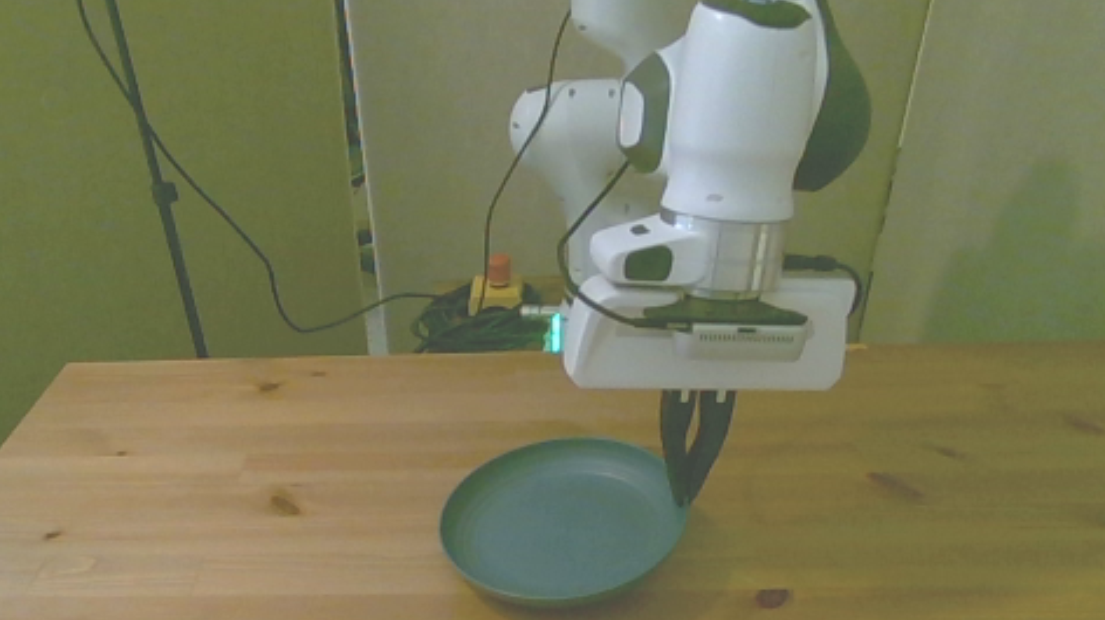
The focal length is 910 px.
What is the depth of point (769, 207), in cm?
57.0
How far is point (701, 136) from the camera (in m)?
0.559
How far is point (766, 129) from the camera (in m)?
0.546
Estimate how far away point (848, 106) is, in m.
0.630
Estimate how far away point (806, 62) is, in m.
0.541
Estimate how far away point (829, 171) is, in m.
0.654
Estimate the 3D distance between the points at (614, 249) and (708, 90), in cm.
11.2
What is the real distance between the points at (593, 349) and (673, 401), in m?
0.076
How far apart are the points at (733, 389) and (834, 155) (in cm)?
17.9
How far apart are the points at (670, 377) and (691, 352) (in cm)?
2.3
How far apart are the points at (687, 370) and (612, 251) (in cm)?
10.2
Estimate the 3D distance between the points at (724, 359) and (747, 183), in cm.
12.6
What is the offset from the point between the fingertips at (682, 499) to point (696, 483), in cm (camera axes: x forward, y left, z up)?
-1.7, -0.7, 1.4
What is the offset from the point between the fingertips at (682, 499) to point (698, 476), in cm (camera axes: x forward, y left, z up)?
-2.0, -0.8, 1.9
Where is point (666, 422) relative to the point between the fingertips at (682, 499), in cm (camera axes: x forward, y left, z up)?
-2.4, 1.8, 5.9
